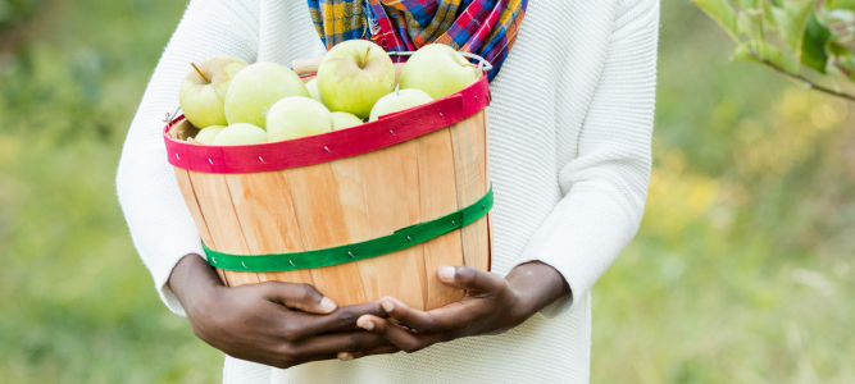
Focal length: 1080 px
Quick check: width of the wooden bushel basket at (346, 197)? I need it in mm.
My estimate is 280 millimetres.
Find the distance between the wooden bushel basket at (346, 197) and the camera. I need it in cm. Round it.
The camera is 99 centimetres from the wooden bushel basket at (346, 197).
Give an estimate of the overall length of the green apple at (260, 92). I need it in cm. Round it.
It comes to about 8 centimetres.
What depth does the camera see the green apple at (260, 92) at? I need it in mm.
It's roughly 1033 millimetres from the lens.
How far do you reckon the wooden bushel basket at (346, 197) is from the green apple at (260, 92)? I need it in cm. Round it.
It's about 14 centimetres.
